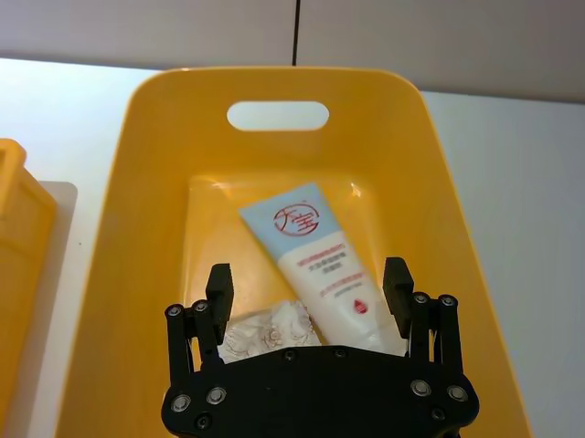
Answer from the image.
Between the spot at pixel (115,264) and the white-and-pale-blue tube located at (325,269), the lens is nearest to the spot at pixel (115,264).
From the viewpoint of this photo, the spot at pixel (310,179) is 13.7 in away.
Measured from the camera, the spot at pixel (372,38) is 14.6 in away.
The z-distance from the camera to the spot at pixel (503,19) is 13.2 in.
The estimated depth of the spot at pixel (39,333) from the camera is 10.8 in.
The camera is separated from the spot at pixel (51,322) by 11.0 in.
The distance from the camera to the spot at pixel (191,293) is 11.6 in.
